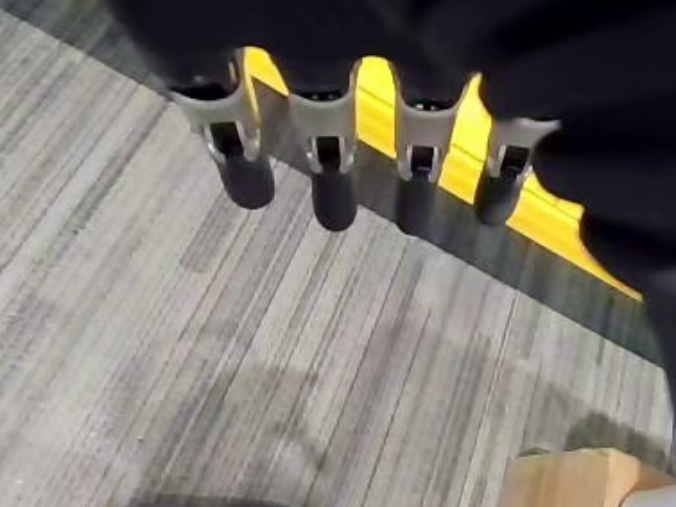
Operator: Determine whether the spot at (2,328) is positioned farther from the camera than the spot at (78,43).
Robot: No.
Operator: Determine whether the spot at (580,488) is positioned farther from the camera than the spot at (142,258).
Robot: No.
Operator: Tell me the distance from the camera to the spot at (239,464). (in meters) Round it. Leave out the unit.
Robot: 0.60
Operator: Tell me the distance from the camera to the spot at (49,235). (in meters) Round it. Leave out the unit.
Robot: 0.65
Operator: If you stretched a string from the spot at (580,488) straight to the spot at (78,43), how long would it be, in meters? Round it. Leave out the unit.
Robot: 0.77
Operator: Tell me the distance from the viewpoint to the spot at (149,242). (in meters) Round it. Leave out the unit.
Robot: 0.67
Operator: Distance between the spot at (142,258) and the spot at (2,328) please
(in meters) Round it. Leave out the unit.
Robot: 0.15
